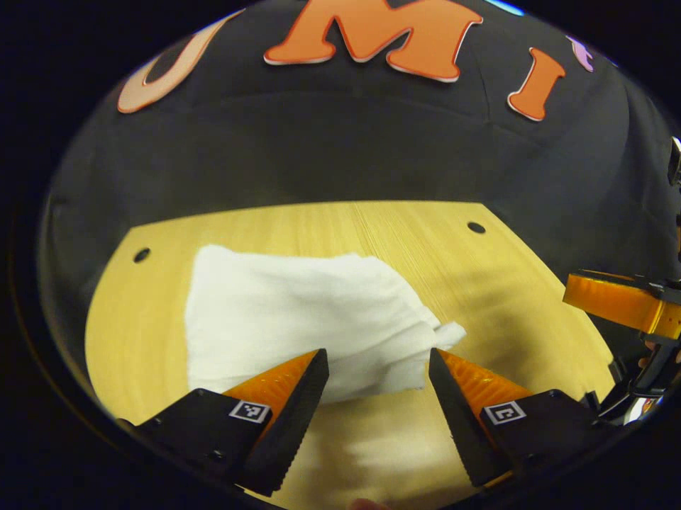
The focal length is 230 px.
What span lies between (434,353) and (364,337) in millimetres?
147

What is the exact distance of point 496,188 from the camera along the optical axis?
19.42 inches

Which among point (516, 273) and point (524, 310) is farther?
point (516, 273)

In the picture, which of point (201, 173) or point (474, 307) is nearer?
point (474, 307)

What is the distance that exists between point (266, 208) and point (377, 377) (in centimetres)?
49.1

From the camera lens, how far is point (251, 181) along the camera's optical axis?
0.46 m

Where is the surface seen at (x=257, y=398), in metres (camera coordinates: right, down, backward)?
(-0.046, 0.080, -0.088)

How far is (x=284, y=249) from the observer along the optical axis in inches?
17.65

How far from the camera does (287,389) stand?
9.9 centimetres

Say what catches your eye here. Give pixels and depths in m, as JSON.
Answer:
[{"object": "white trousers", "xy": [294, 319], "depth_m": 0.305}, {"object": "wooden table", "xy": [493, 283], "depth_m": 0.366}]

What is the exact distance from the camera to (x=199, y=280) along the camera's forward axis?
1.158 ft

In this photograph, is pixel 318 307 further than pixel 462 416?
Yes

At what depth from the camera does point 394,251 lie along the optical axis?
17.07 inches

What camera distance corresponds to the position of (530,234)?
516 millimetres

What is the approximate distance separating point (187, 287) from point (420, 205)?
588 mm

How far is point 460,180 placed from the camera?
1.594ft

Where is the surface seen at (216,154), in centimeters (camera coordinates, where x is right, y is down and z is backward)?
(-27.1, -23.6, -38.3)

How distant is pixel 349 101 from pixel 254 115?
0.18 meters
